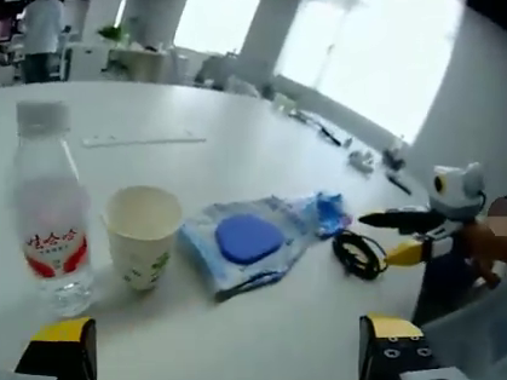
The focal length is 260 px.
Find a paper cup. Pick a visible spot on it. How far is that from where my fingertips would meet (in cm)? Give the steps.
Where the fingertips would meet: at (213, 311), depth: about 12.4 cm
Paper cup: at (142, 219), depth: about 23.9 cm
Ahead = object depth - fingertip depth = 23.9 - 12.4 = 11.5 cm
Right of the fingertips: about -7.1 cm
Down from the fingertips: about -4.3 cm
Straight-line distance = sqrt(ahead^2 + right^2 + down^2) = sqrt(11.5^2 + (-7.1)^2 + (-4.3)^2) = 14.2 cm
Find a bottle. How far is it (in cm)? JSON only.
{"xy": [47, 193], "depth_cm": 11.7}
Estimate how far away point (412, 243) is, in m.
0.23
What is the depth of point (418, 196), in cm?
101.0
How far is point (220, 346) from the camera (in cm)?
21.2
